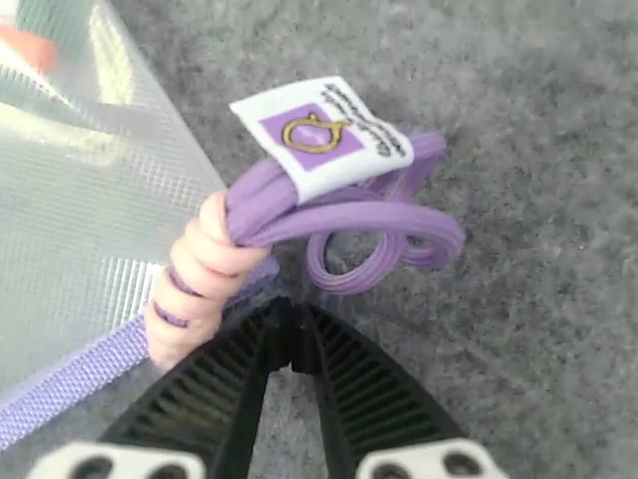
Point (263, 338) — depth (millimeters)?
Answer:
111 mm.
what depth is point (480, 459) at
Give it in millimeters.
Answer:
74 mm.
How far away from the viewer does point (77, 242) sit (millimeters)?
Answer:
141 mm.
point (31, 439) further than 190 mm from cam
(Y/N)
Answer:
N.
